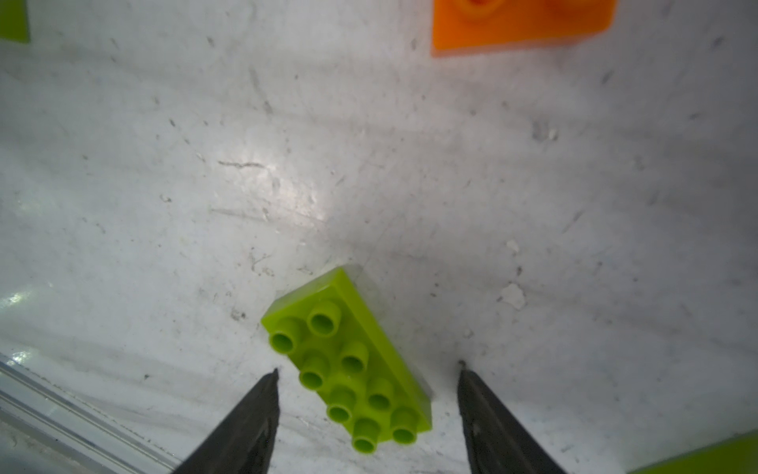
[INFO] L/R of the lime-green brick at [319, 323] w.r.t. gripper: Left
